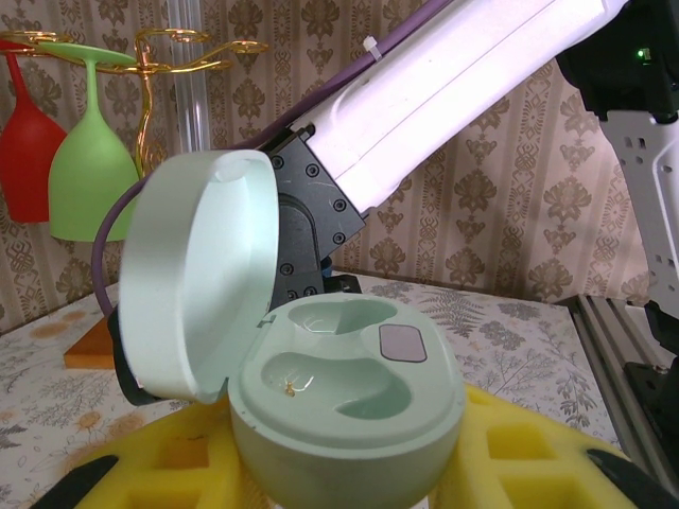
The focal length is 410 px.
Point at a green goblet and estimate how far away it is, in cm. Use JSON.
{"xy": [92, 170], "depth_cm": 37.1}
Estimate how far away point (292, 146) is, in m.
0.194
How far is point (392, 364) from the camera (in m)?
0.071
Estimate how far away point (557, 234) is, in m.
0.669
